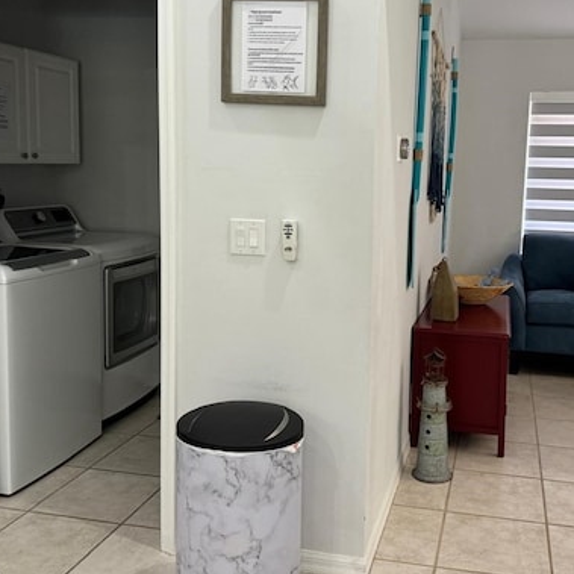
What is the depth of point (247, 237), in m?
2.21
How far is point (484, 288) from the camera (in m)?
3.89
